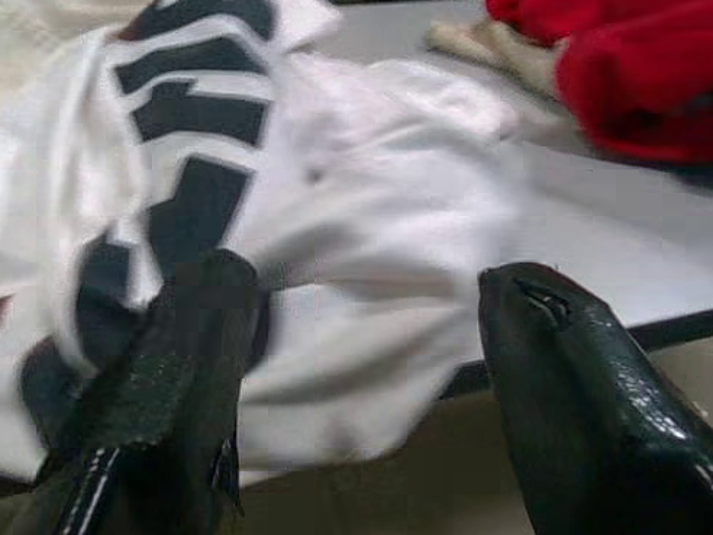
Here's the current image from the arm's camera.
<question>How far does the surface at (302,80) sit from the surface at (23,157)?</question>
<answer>15.6 centimeters</answer>
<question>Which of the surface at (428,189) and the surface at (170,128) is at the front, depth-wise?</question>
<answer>The surface at (428,189)</answer>
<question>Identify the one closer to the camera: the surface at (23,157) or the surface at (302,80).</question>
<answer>The surface at (23,157)</answer>
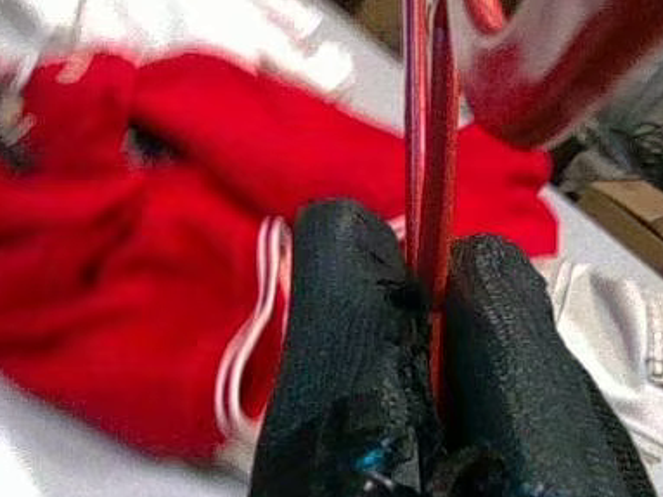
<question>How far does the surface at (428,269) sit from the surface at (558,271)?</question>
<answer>35.2 centimeters</answer>
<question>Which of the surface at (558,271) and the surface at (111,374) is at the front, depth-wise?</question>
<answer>The surface at (111,374)</answer>
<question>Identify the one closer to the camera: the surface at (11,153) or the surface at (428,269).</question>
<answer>The surface at (428,269)</answer>
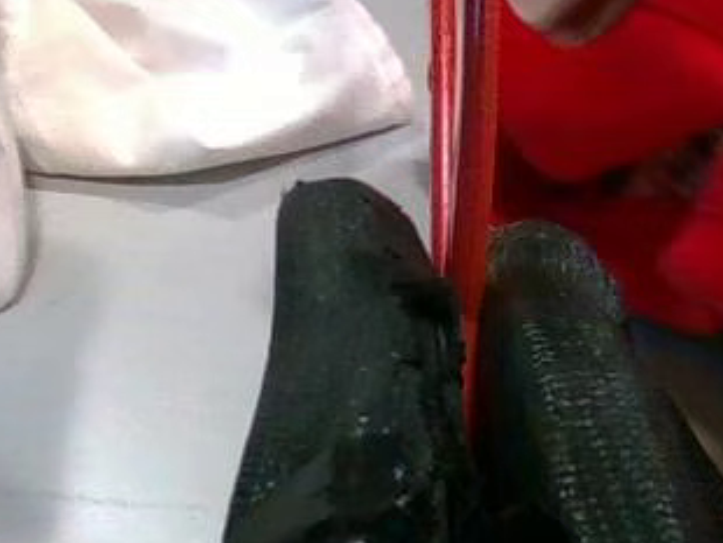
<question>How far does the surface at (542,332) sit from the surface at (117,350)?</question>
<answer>16.9 centimeters</answer>
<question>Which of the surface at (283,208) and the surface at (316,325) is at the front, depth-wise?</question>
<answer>The surface at (316,325)</answer>
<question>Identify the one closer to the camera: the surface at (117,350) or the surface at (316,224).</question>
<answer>The surface at (316,224)</answer>
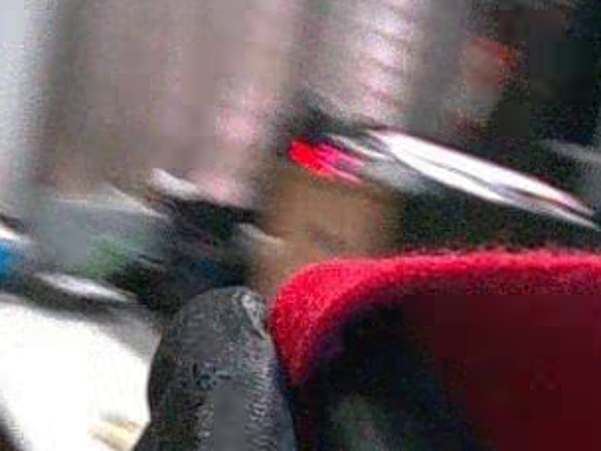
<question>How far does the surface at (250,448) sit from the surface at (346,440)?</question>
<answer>0.8 centimeters</answer>
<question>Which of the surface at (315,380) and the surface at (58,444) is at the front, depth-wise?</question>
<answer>The surface at (315,380)</answer>
